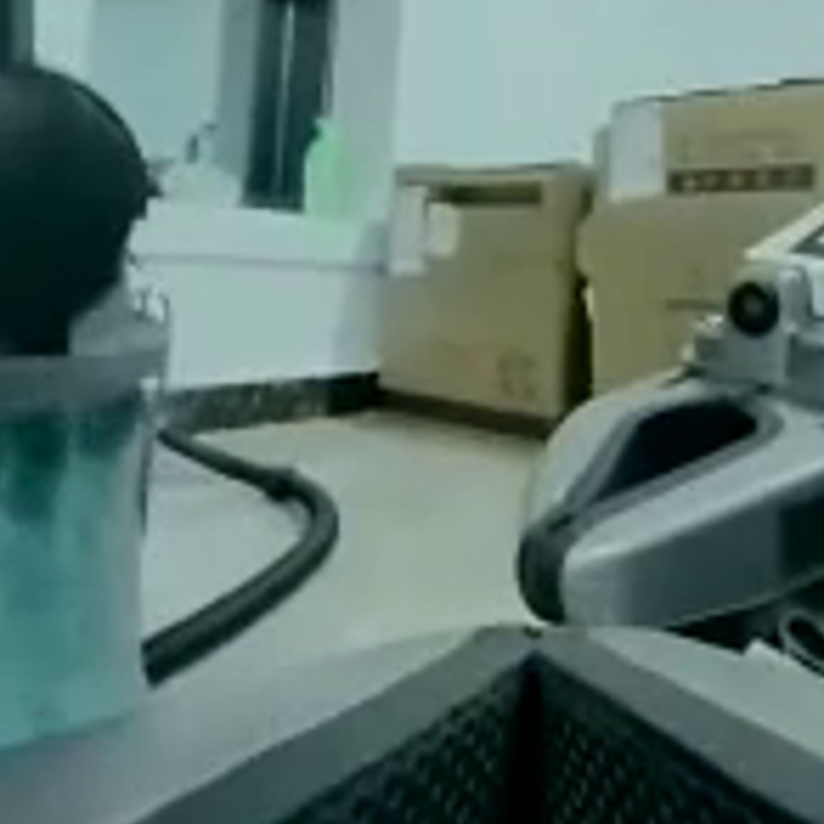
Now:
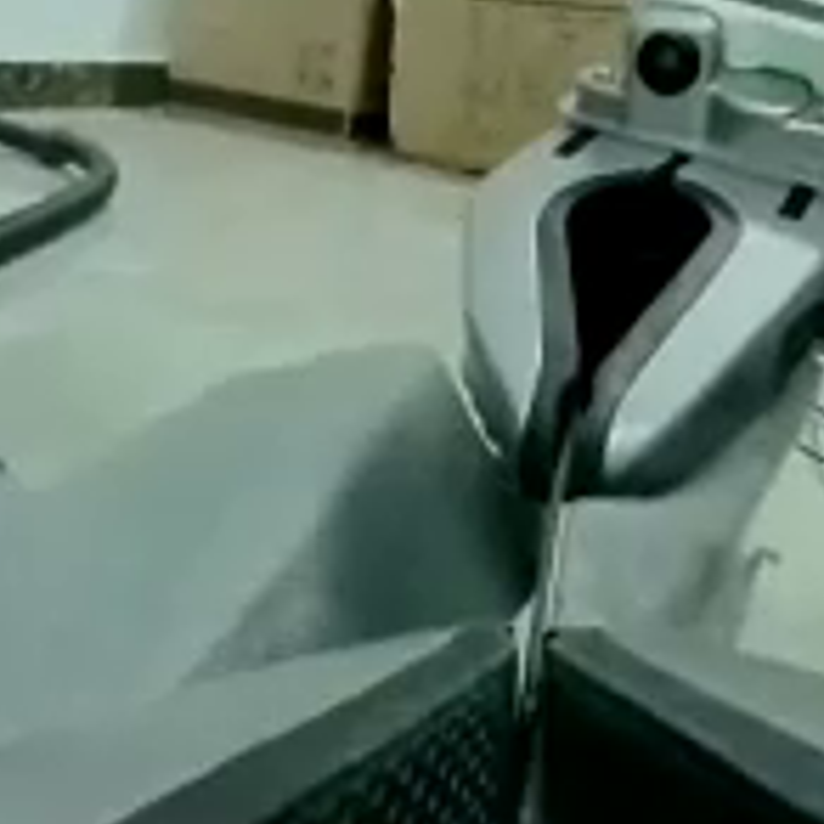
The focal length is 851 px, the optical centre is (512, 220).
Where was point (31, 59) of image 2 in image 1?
[253, 380]
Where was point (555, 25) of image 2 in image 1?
hidden
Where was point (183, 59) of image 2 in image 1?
[390, 367]
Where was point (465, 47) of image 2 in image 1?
[662, 356]
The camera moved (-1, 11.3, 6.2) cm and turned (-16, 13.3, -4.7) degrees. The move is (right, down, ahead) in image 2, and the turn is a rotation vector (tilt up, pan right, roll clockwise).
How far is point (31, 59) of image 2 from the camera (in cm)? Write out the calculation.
In image 1: (253, 380)
Lens distortion: too large to triangulate
Depth ≈ 135.5 cm
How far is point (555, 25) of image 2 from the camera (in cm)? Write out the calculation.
In image 1: hidden, so can't triangulate
Depth ≈ 127.1 cm
